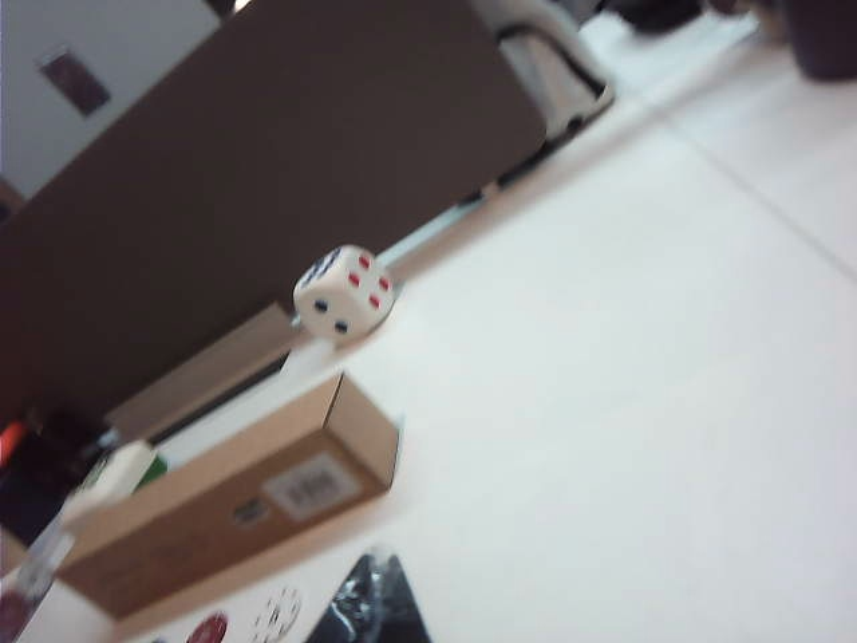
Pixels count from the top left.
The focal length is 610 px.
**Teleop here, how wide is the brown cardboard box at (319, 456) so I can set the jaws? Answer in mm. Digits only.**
84

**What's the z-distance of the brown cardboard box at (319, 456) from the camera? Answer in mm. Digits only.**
394

